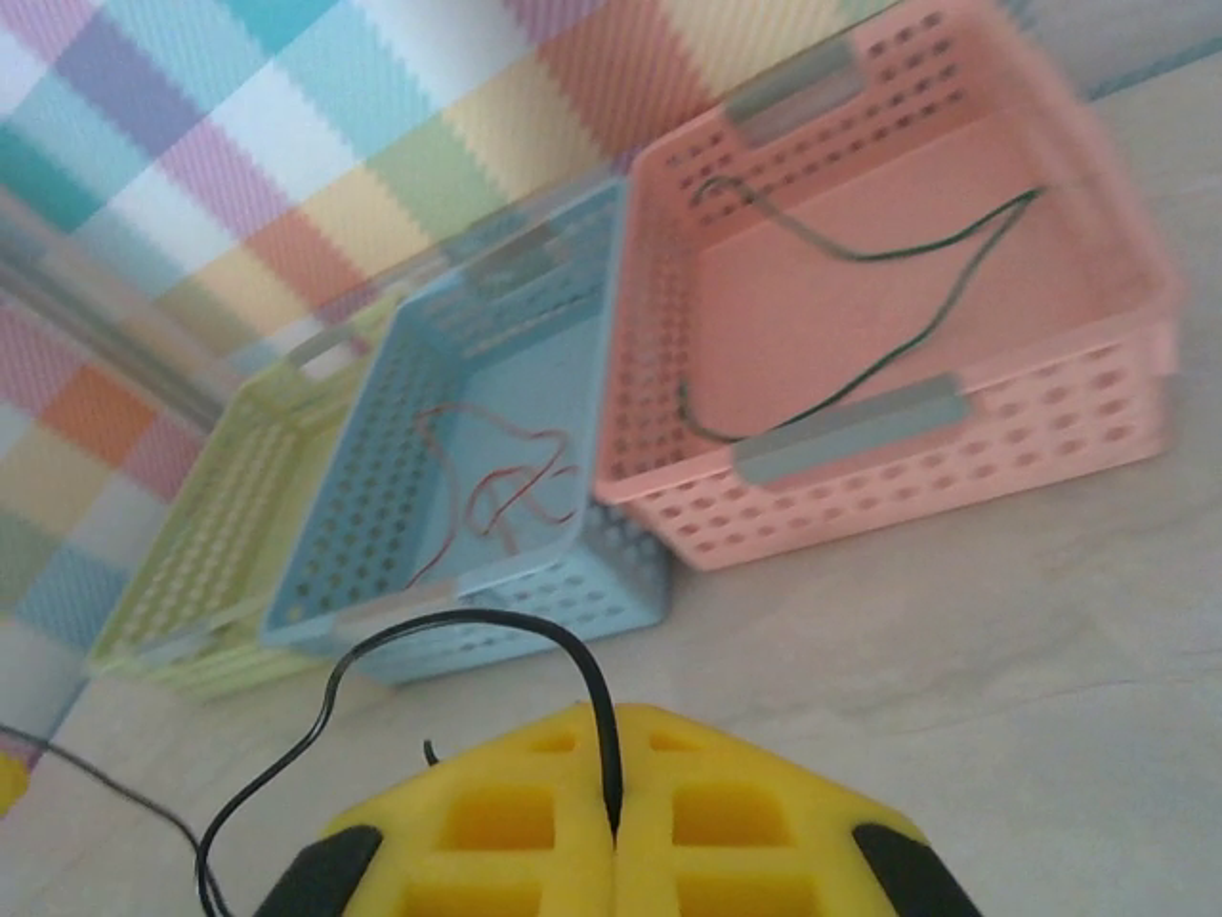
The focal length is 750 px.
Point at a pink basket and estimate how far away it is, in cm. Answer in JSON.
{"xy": [898, 430], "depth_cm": 24.8}
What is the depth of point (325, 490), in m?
0.452
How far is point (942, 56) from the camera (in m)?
0.419
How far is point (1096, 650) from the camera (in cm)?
24.5
